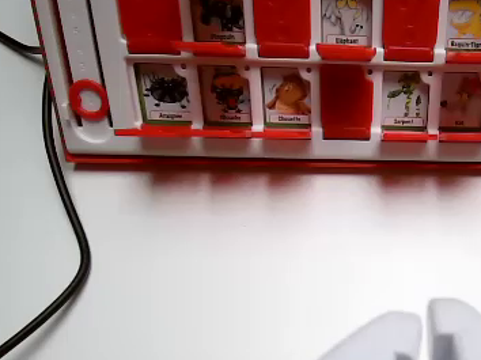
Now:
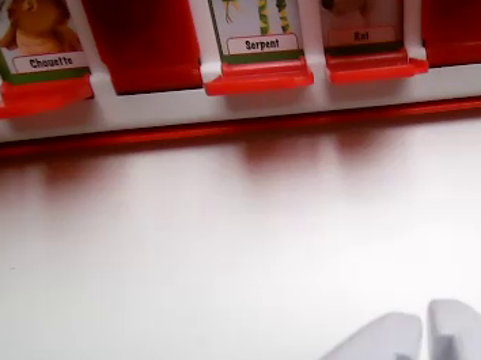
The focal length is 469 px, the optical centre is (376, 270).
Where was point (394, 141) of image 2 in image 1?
[472, 186]
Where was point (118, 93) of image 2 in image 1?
[324, 138]
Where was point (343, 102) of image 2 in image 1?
[445, 157]
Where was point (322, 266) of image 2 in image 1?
[422, 248]
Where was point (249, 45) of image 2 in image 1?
[396, 121]
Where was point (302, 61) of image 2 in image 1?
[425, 132]
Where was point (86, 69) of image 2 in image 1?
[307, 124]
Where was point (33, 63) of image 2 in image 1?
[280, 118]
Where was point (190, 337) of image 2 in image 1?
[341, 276]
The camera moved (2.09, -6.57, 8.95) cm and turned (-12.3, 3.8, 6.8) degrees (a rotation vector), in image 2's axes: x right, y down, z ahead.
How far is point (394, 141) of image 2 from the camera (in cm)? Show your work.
Match in image 1: (472, 186)
Lens distortion: small
Without the rotation = (472, 186) rotated by (12.3, -3.8, -6.8) degrees = (428, 68)
Parallax in y = 68 − 141 = -73 px
Pixels from centre = 68 − 270 = -202 px
Depth = (focal length × move down − pixels from centre × move ahead) ÷ parallax = (469 × (-6.57) − (-202) × 8.95) ÷ (-73) = (-3081.33 − (-1807.9)) ÷ (-73) = -1273.43 ÷ (-73) = 17.4 cm
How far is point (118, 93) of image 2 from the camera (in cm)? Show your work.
Match in image 1: (324, 138)
Lens distortion: small
Without the rotation = (324, 138) rotated by (12.3, -3.8, -6.8) degrees = (263, 28)
Parallax in x = 263 − 118 = 145 px
Pixels from centre = 263 − 376 = -113 px
Depth = (focal length × move right − pixels from centre × move ahead) ÷ parallax = (469 × 2.09 − (-113) × 8.95) ÷ 145 = (980.21 − (-1011.35)) ÷ 145 = 1991.56 ÷ 145 = 13.7 cm
